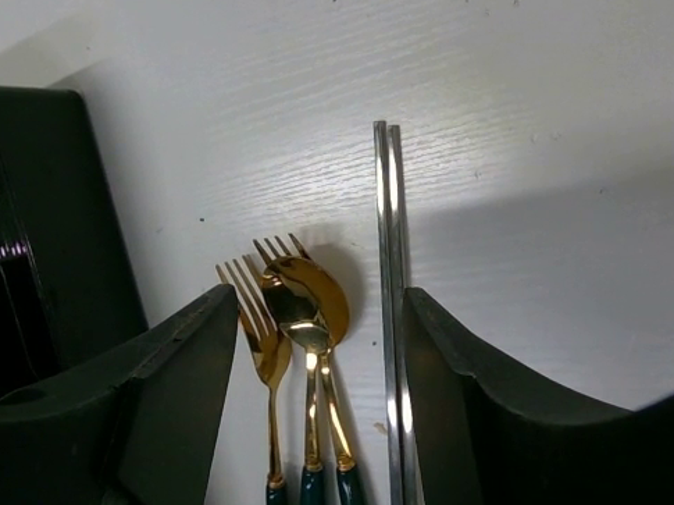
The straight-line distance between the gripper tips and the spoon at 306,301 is 2.5 inches.
